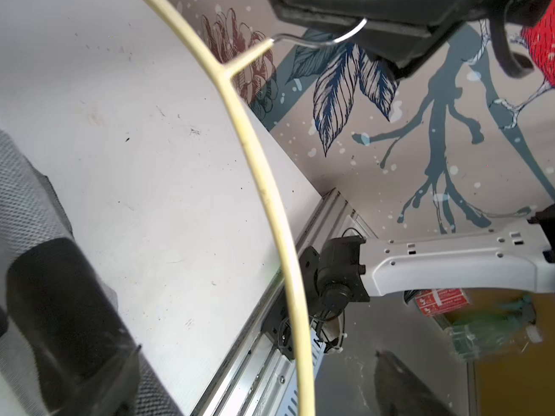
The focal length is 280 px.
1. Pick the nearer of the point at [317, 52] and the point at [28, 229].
the point at [28, 229]
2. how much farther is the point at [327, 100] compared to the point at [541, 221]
0.33 m
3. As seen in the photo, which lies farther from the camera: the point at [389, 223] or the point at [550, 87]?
the point at [389, 223]
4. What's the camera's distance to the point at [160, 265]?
0.38 m
